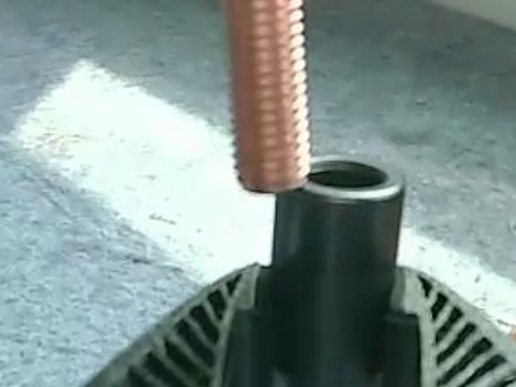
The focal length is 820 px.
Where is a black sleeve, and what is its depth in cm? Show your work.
Pixel: (334, 280)
Endpoints: (266, 284), (392, 294)
Apparent span = sqrt((392 - 266)^2 + (294 - 284)^2) = 126 px
Real span ≈ 1.8 cm
Depth = focal length * real span / apparent span = 820 * 1.8 / 126 = 11.7 cm
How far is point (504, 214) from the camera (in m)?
0.36
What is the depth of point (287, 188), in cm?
10.5
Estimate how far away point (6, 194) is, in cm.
35.7
